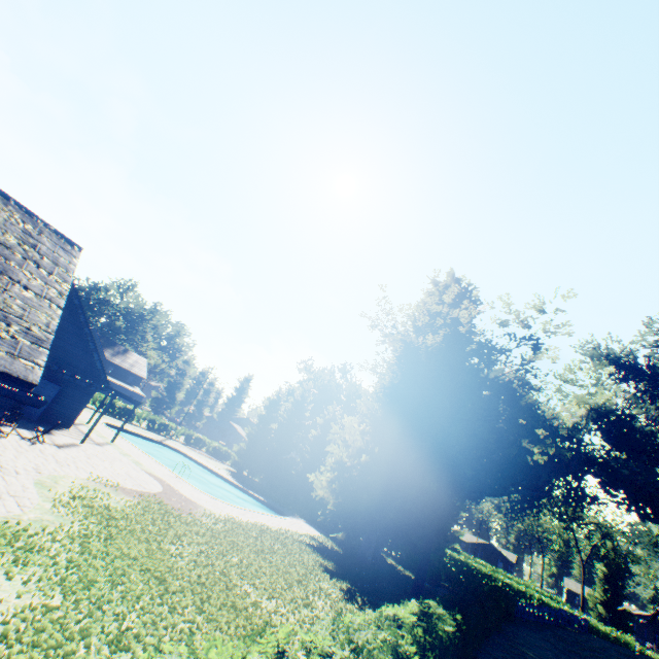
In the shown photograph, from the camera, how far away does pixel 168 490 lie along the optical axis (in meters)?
17.7

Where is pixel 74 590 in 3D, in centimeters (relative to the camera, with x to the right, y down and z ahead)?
(-508, 520, 657)

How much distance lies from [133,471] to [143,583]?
12.3m

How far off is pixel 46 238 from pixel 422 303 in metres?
26.6

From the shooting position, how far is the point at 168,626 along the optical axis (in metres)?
6.77

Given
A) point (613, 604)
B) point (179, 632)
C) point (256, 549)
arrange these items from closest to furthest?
point (179, 632) < point (256, 549) < point (613, 604)

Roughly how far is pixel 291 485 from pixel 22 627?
3472cm

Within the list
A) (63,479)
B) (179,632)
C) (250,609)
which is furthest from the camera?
(63,479)

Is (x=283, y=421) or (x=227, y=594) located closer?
(x=227, y=594)

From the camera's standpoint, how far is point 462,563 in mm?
51781

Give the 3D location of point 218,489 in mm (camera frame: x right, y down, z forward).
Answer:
(-10981, 15884, 32688)

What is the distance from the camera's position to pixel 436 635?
8086 millimetres

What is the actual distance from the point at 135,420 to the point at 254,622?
1667 inches

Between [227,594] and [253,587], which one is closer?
[227,594]

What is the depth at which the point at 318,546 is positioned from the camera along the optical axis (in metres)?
20.7

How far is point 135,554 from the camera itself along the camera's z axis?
9.05 meters

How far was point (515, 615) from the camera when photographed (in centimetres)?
2606

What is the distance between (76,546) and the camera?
8.14 meters

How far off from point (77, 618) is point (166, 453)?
3597 centimetres

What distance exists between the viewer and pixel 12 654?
463 cm

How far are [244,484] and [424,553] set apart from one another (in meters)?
20.1

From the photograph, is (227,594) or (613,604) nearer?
(227,594)

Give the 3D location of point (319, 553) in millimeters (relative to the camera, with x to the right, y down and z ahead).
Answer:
(-567, 12988, 19109)
